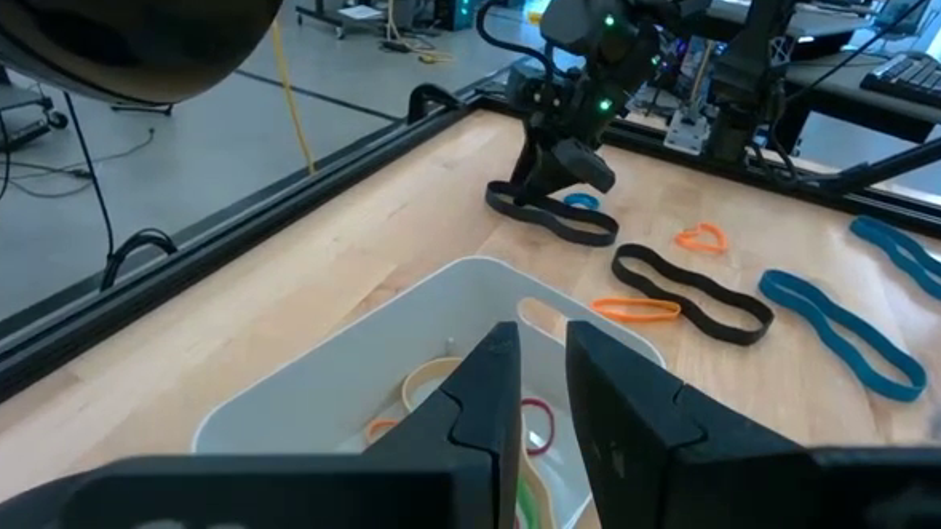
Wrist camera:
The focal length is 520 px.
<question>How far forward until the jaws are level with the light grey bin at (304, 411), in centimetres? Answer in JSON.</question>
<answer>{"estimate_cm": 11.3}</answer>
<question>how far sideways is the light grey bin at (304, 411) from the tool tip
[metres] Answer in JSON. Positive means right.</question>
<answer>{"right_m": -0.102}</answer>
